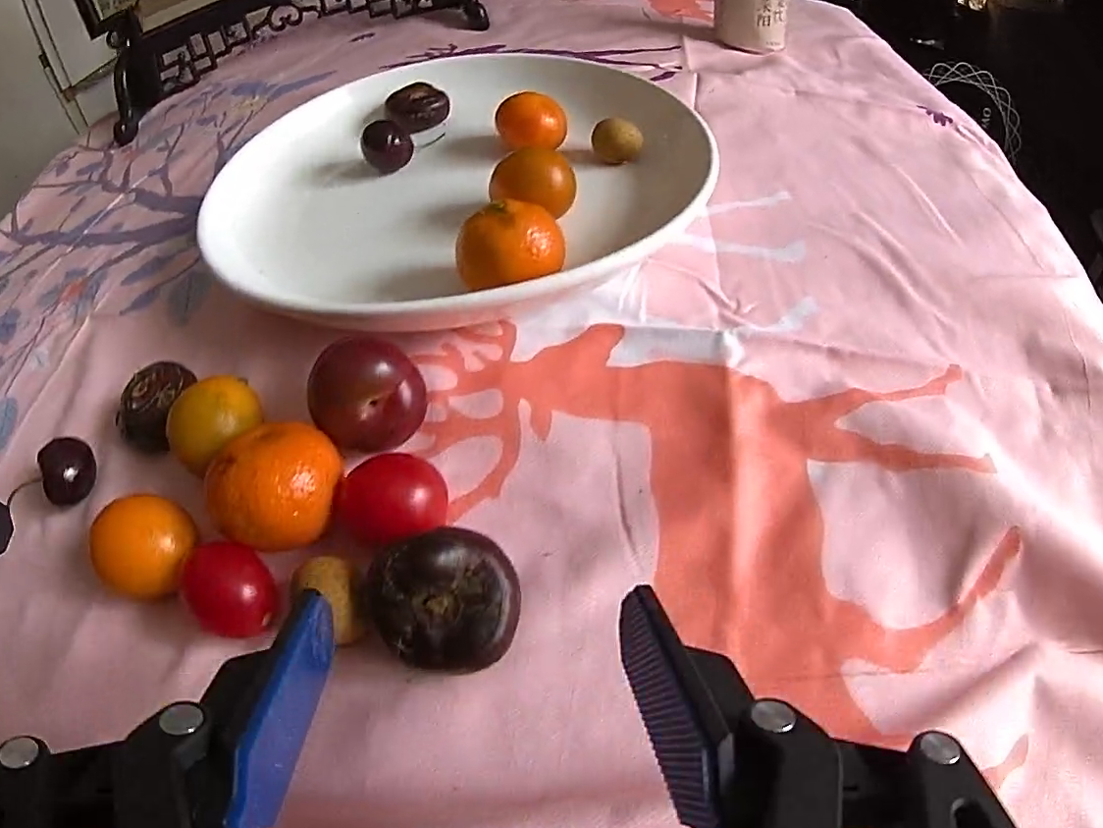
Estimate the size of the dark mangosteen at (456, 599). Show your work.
Real span ≈ 4.0 cm
Endpoints: (373, 627), (517, 579)
Span in pixels = sqrt((517 - 373)^2 + (627 - 579)^2) = 152 px
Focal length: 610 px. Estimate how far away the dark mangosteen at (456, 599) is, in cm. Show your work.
Distance = focal length * real span / span in pixels = 610 * 4.0 / 152 = 16.1 cm
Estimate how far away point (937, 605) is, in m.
0.14
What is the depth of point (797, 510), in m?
0.17
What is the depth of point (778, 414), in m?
0.19
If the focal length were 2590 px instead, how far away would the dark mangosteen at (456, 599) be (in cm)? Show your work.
Distance = focal length * real span / span in pixels = 2590 * 4.0 / 152 = 68.2 cm
